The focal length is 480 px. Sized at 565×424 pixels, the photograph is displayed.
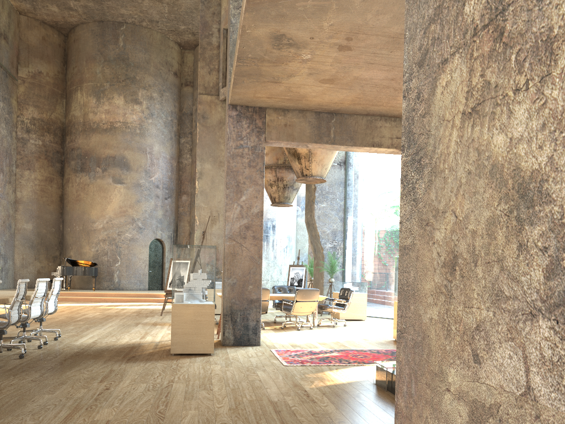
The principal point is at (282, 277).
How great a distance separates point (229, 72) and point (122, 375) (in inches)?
198

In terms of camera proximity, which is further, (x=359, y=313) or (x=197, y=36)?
(x=197, y=36)

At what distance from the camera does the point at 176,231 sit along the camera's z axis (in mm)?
22432

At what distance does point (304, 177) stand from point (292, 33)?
7.14 meters

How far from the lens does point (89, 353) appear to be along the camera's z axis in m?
6.79

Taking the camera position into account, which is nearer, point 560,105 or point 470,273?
point 560,105

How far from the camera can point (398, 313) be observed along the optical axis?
4.17 feet

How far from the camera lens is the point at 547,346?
72cm

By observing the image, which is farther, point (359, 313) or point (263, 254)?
point (263, 254)

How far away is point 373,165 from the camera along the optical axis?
18.4 m

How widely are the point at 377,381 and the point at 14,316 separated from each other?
15.6 feet

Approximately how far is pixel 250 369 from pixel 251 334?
1941 mm

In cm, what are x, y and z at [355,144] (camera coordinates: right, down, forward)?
(122, -222, 807)

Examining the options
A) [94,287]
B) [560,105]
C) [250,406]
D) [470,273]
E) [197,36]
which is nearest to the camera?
[560,105]

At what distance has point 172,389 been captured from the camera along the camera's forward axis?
4798mm

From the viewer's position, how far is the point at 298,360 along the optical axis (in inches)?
258

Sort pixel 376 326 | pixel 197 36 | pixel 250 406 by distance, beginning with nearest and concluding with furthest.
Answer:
pixel 250 406 < pixel 376 326 < pixel 197 36

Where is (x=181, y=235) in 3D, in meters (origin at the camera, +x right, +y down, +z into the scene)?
(-4.74, -1.97, 22.68)

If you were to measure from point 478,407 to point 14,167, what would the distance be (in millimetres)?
22436

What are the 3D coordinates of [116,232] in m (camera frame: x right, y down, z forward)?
(-6.95, -1.90, 20.32)

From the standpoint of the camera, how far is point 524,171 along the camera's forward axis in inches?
30.7

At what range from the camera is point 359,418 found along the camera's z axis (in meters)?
3.96

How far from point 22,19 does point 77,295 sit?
11.9 meters
